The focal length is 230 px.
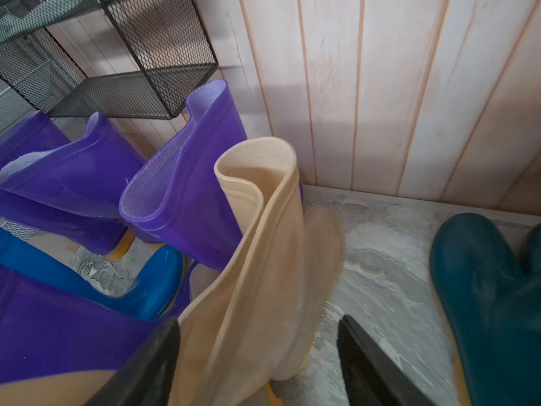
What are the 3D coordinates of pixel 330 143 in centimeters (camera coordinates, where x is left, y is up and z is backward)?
(-10.6, 9.9, -40.9)

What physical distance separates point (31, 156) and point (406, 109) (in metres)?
0.496

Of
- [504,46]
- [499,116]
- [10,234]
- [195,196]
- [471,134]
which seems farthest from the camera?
[471,134]

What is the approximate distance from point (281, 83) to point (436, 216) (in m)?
0.318

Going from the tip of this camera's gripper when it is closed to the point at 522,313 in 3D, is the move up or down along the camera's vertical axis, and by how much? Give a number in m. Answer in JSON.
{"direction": "down", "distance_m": 0.043}

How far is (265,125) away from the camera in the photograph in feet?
1.439

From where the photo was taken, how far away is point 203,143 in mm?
199

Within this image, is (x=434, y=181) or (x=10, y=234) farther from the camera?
(x=434, y=181)

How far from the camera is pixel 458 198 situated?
1.265ft

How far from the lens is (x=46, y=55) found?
0.385m

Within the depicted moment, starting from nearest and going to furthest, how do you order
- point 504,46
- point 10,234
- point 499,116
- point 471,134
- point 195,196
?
point 195,196 → point 10,234 → point 504,46 → point 499,116 → point 471,134

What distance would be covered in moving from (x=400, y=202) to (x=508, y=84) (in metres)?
0.191

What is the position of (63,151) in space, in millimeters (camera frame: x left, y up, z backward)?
(256, 59, -268)

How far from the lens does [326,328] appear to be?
33.0 cm

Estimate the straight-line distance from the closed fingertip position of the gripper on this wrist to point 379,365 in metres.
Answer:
0.045

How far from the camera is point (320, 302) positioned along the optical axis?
340 millimetres

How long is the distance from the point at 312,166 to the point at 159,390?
0.436 m

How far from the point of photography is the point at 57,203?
316 mm

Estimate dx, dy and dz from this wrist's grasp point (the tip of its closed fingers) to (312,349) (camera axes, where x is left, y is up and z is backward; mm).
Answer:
(-62, -140, -225)

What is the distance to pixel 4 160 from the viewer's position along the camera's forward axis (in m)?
0.321

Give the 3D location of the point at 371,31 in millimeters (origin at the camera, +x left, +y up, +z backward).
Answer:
(-118, 190, -272)

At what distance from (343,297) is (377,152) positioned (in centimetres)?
22.5

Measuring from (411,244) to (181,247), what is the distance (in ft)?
1.118

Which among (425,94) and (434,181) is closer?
(425,94)

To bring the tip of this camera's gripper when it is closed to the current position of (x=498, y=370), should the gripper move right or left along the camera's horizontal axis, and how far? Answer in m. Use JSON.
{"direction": "right", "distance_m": 0.214}

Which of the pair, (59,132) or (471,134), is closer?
(471,134)

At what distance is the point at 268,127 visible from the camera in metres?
0.441
